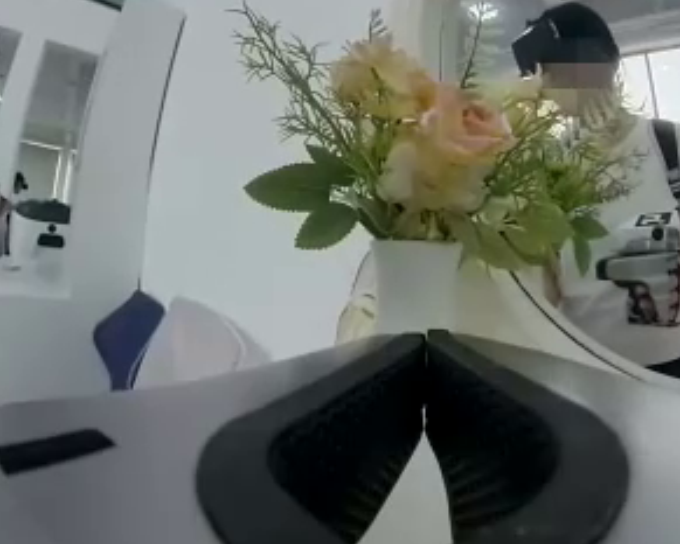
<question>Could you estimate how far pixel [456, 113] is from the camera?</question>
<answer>Close to 13.4 centimeters.</answer>
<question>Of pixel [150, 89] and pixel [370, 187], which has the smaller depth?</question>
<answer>Pixel [370, 187] is closest.</answer>
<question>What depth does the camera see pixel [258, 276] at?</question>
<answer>Approximately 61.0 centimeters.</answer>
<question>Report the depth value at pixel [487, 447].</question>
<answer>Somewhere near 8.5 centimeters.</answer>
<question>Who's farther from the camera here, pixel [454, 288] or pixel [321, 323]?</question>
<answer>It's pixel [321, 323].</answer>
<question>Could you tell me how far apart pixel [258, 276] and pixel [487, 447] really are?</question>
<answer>I'd say 55.3 centimeters.</answer>
